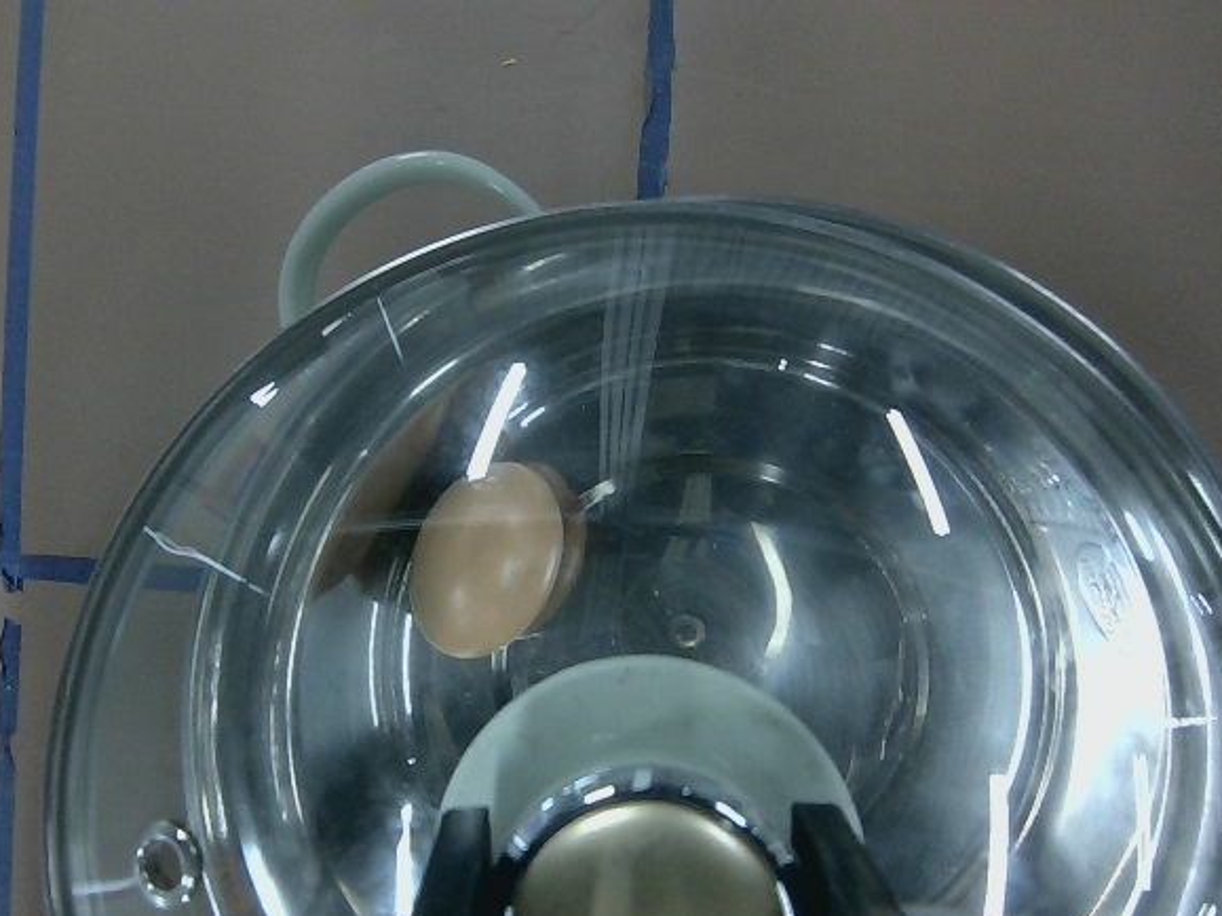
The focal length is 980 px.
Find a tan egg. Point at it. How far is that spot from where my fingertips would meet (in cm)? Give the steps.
Where the fingertips would meet: pixel (637, 860), depth: about 16.0 cm
Tan egg: pixel (488, 560), depth: about 28.3 cm
Ahead = object depth - fingertip depth = 28.3 - 16.0 = 12.3 cm
Right of the fingertips: about -3.4 cm
Down from the fingertips: about -4.2 cm
Straight-line distance = sqrt(ahead^2 + right^2 + down^2) = sqrt(12.3^2 + (-3.4)^2 + (-4.2)^2) = 13.4 cm
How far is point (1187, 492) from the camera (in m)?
0.201
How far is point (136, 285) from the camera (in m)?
0.372
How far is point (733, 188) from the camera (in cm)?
33.9
